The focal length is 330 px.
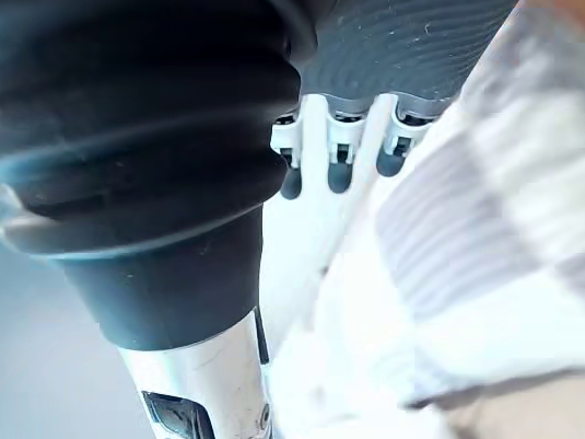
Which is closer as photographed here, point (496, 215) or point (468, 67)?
point (468, 67)

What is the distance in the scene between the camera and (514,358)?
280 mm

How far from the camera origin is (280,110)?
6.4cm

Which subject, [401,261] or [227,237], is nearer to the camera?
[227,237]

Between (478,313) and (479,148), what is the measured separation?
14.7 centimetres

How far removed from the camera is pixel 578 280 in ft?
0.70

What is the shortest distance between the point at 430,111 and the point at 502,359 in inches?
10.93

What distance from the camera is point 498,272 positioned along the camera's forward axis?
0.26 meters

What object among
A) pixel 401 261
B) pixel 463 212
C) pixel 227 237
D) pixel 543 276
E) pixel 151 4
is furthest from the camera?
pixel 401 261

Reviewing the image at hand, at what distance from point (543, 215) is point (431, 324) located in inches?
6.03

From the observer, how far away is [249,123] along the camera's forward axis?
6.0cm

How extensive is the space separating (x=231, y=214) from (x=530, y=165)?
284 mm

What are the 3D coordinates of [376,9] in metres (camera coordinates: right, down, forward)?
(0.017, -0.041, 0.069)

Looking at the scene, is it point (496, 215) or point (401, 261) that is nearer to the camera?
point (496, 215)

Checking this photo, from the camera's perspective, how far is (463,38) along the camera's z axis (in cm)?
8.0

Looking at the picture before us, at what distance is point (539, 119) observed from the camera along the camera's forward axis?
277 millimetres

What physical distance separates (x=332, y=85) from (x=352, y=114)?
3.1cm

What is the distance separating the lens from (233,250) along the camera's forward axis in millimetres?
67

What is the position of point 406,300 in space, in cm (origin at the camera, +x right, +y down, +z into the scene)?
(12.8, 9.1, 36.2)

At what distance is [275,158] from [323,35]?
3.1cm

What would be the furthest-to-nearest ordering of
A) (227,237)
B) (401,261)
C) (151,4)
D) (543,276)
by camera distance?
(401,261), (543,276), (227,237), (151,4)

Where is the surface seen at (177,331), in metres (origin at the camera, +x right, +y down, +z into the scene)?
(-0.025, 0.024, 0.069)

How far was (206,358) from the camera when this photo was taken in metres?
0.08
